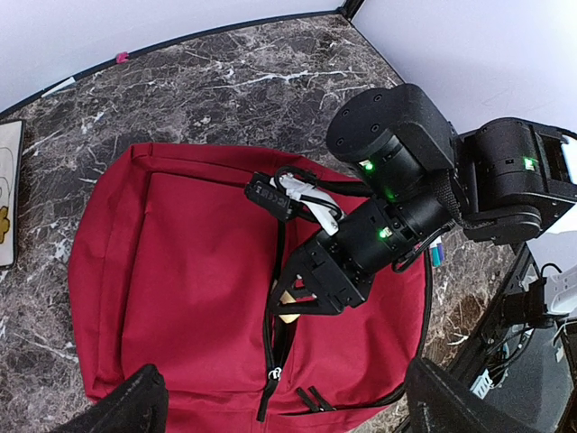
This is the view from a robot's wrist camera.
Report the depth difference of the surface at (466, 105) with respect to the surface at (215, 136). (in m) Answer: Looks like 0.158 meters.
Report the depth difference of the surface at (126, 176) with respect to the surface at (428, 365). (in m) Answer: Looks like 0.230 meters.
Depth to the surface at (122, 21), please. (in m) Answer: 0.370 meters, roughly.
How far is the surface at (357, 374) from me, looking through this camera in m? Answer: It's roughly 0.337 meters from the lens.
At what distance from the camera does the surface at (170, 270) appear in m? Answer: Depth: 0.296 meters.
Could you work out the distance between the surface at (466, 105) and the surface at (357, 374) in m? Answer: Just about 0.596 meters.
